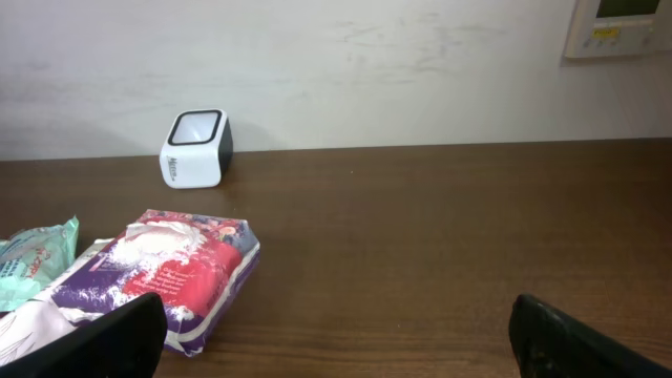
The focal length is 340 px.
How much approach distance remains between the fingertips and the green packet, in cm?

20.8 centimeters

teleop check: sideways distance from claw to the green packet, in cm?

29.8 centimeters left

